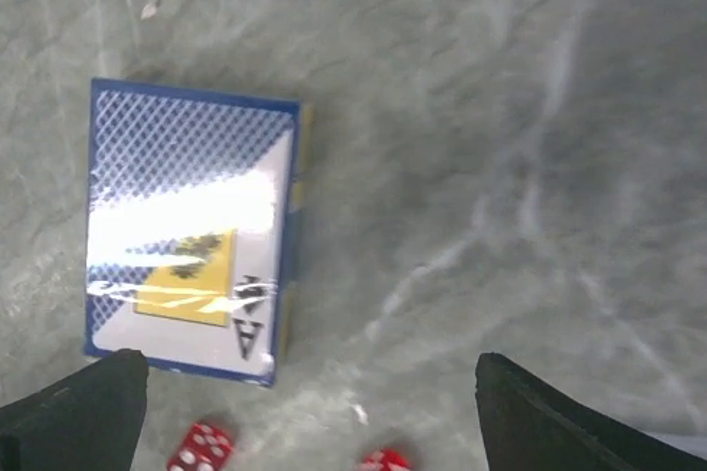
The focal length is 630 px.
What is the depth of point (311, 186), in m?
0.208
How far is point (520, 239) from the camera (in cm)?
20.5
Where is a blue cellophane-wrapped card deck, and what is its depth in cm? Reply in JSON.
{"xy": [192, 229], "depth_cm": 19.4}
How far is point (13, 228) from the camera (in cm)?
22.3
